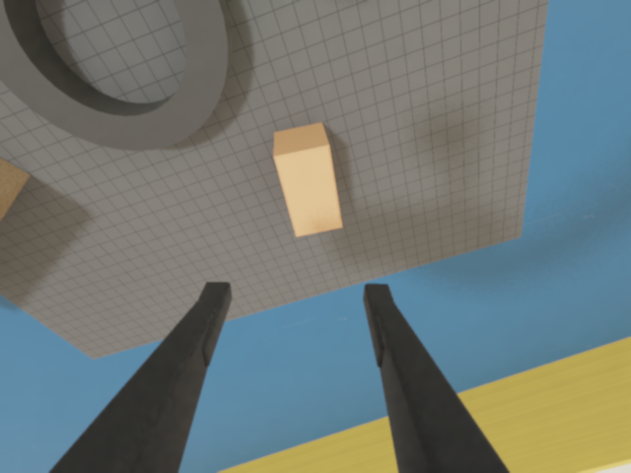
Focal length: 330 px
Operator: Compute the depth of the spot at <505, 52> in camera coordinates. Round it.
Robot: around 20 centimetres
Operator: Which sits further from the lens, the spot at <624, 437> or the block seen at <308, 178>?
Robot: the spot at <624, 437>
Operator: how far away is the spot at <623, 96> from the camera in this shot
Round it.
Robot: around 22 centimetres
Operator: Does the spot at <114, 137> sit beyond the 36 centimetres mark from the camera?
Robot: no
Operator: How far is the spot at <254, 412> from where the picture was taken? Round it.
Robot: around 45 centimetres
